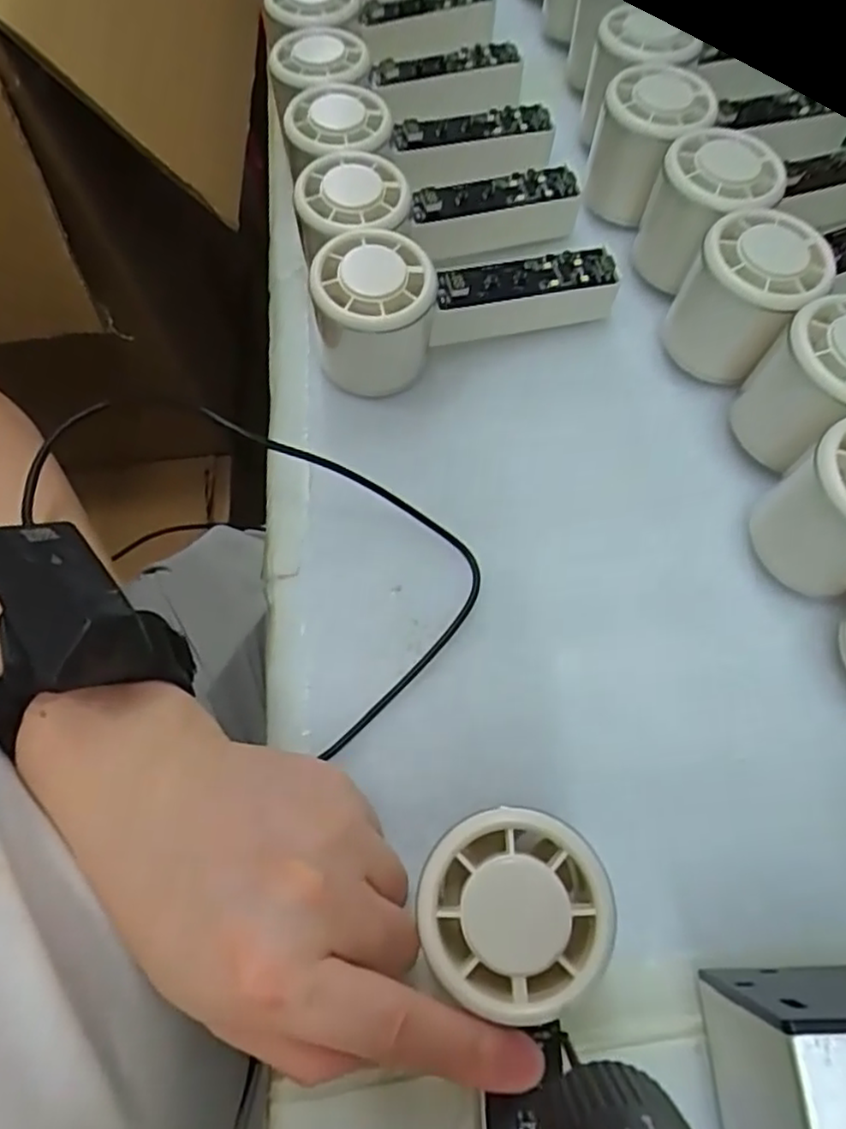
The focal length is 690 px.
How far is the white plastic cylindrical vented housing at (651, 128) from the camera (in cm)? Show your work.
Edge pixels: (691, 70), (589, 210)
Real span ≈ 9.2 cm
Apparent span = √((691 - 589)² + (210 - 70)²) = 173 px
Depth = focal length × real span / apparent span = 690 × 9.2 / 173 = 36.7 cm
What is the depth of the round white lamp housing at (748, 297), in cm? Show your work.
Edge pixels: (806, 223), (672, 361)
Real span ≈ 9.1 cm
Apparent span = √((806 - 672)² + (361 - 223)²) = 192 px
Depth = focal length × real span / apparent span = 690 × 9.1 / 192 = 32.7 cm
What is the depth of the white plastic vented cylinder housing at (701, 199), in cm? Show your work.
Edge pixels: (633, 267), (769, 146)
Real span ≈ 9.0 cm
Apparent span = √((769 - 633)² + (267 - 146)²) = 182 px
Depth = focal length × real span / apparent span = 690 × 9.0 / 182 = 34.1 cm
